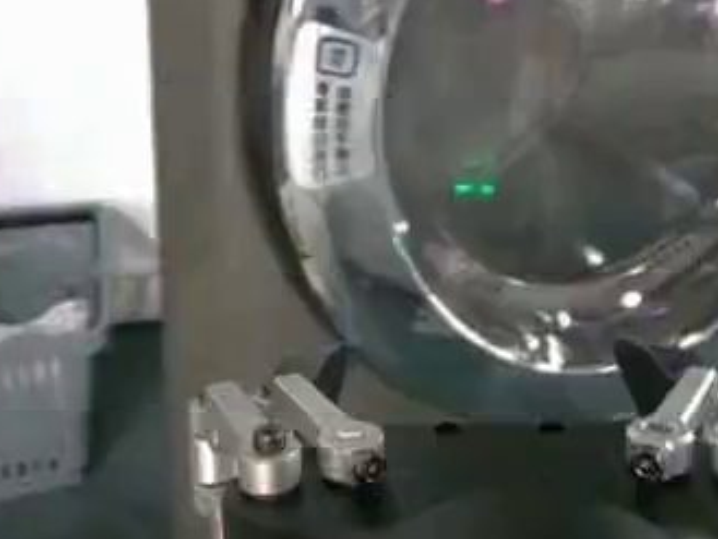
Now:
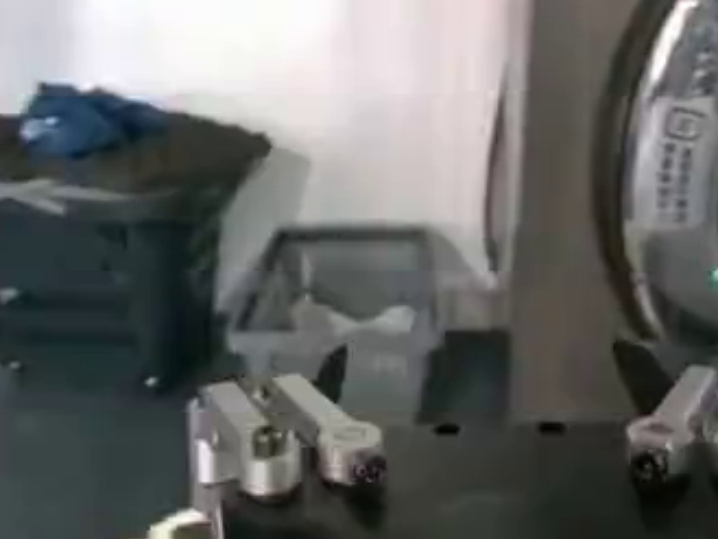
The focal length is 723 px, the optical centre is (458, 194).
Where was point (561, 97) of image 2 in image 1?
[193, 28]
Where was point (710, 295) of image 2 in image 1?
[385, 256]
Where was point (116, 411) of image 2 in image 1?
out of view
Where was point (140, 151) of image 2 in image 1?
out of view
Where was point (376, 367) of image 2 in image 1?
[17, 383]
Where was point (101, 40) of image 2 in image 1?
out of view
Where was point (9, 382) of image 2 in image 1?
out of view
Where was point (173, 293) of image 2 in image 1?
out of view
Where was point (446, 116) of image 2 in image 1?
[108, 74]
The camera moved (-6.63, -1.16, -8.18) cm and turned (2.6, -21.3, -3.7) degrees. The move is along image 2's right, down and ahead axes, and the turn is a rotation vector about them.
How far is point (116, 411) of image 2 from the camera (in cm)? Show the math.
Match in image 1: out of view, so can't triangulate
Estimated depth ≈ 112.2 cm
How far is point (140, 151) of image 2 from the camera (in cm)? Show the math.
Match in image 1: out of view, so can't triangulate
Estimated depth ≈ 106.7 cm
